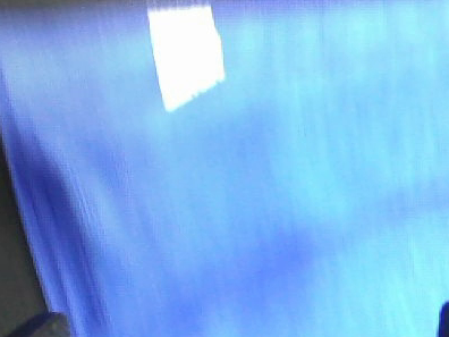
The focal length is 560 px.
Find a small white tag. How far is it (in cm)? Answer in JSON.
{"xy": [186, 58], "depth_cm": 20.8}
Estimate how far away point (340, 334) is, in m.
0.219
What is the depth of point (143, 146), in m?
0.200
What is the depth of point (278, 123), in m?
0.222
